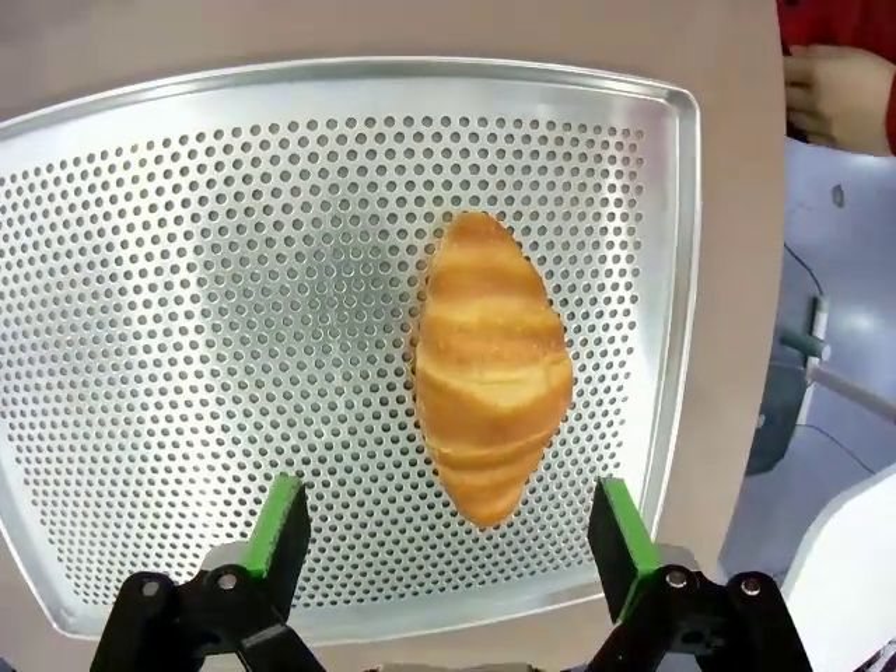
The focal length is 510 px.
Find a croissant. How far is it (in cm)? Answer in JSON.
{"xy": [492, 364], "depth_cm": 19.3}
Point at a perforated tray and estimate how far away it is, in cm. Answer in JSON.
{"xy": [210, 280], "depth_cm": 20.4}
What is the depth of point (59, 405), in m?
0.20
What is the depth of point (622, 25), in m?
0.21
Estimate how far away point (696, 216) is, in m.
0.23
